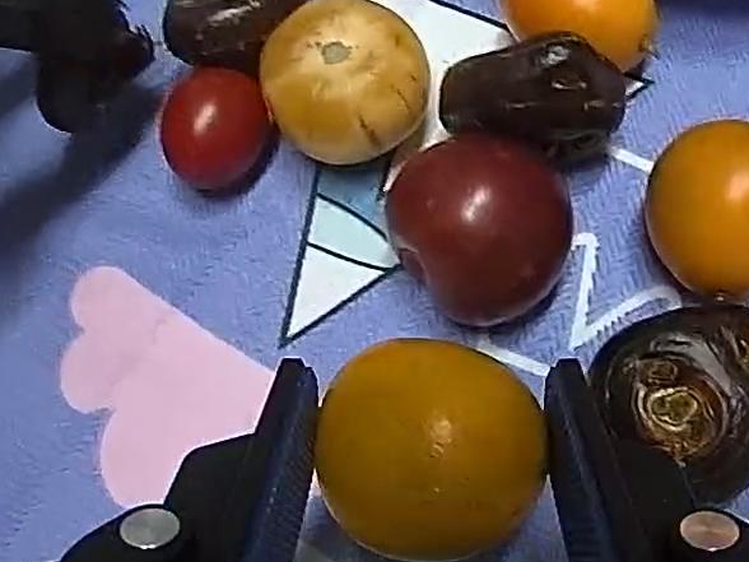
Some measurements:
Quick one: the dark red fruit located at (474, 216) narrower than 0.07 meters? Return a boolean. True
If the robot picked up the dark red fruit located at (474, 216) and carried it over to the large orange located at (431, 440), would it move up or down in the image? down
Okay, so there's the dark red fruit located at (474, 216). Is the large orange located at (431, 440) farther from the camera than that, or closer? closer
